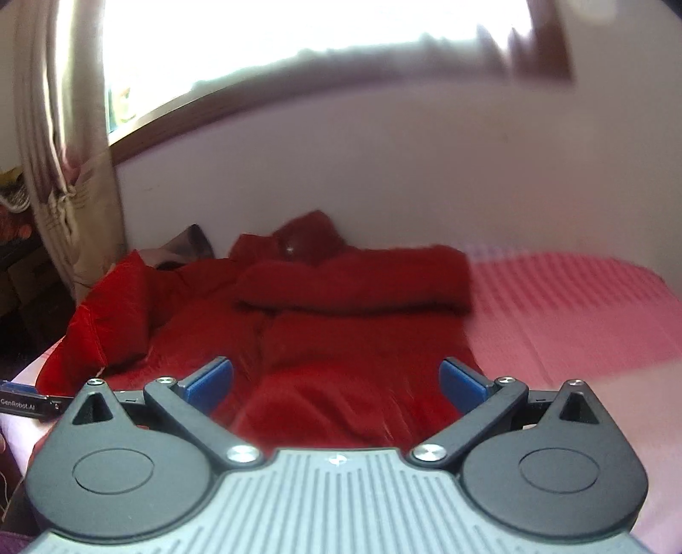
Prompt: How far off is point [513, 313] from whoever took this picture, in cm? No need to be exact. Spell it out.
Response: Thirty-seven centimetres

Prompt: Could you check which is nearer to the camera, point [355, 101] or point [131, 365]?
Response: Point [131, 365]

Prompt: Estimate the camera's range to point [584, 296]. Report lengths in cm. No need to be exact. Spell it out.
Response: Thirty-six centimetres

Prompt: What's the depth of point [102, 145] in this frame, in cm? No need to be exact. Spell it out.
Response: Sixty-eight centimetres

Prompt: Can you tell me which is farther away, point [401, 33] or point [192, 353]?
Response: Point [401, 33]

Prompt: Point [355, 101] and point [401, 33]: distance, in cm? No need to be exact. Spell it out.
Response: Seventeen centimetres

